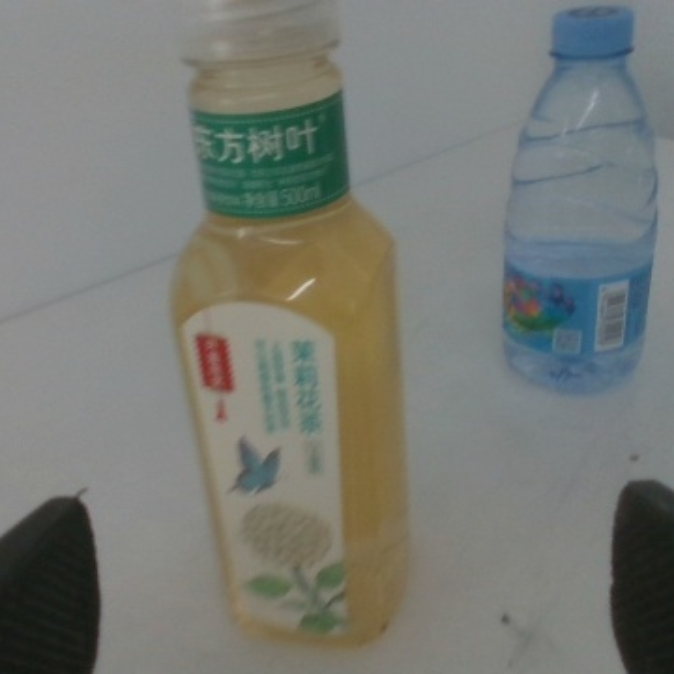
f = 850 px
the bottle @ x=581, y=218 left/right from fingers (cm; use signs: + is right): 10
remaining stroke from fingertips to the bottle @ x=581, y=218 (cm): 22
